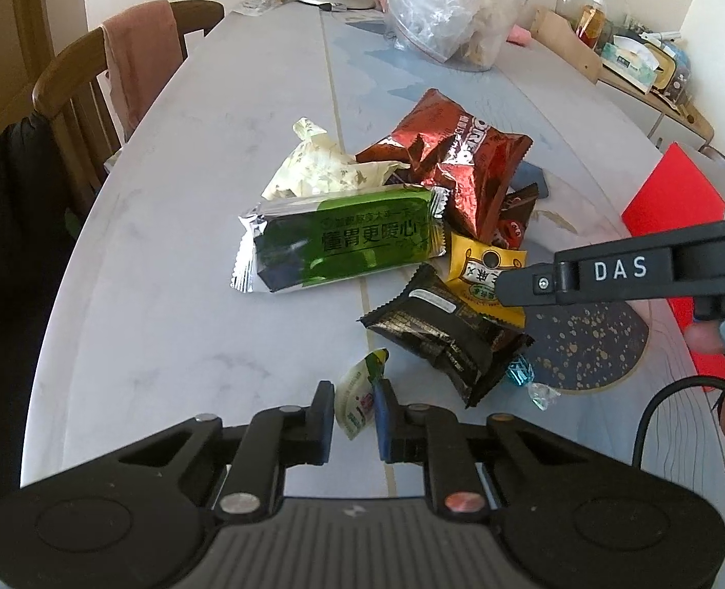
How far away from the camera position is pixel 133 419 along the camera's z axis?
0.15m

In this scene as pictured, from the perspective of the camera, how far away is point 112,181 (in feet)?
0.80

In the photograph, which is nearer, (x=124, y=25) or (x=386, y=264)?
(x=386, y=264)

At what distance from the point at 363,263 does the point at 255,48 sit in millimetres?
401

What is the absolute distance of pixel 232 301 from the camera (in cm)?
20.4

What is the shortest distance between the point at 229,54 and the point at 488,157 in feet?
1.28

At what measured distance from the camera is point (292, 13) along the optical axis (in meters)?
0.56

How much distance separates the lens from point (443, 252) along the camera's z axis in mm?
241

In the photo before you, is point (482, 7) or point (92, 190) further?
point (92, 190)

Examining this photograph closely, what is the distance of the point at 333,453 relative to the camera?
0.17 m

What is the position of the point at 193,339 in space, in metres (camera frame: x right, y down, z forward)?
(-0.089, 0.024, 0.187)

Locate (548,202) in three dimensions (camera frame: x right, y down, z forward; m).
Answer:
(0.172, -0.085, 0.317)

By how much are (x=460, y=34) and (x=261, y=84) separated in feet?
0.96

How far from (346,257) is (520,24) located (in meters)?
1.08

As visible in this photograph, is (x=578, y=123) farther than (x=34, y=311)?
Yes

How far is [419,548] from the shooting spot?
0.05m

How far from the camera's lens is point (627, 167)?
16.61 inches

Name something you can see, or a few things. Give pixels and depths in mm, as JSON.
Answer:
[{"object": "crumpled cream wrapper", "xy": [317, 173], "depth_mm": 216}, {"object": "marble table", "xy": [162, 285], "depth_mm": 201}, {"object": "little round jelly cup", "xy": [357, 397], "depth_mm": 148}, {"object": "black wrapped snack", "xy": [439, 331], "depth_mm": 181}, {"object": "big shiny red-brown chip bag", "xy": [450, 167], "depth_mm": 216}]
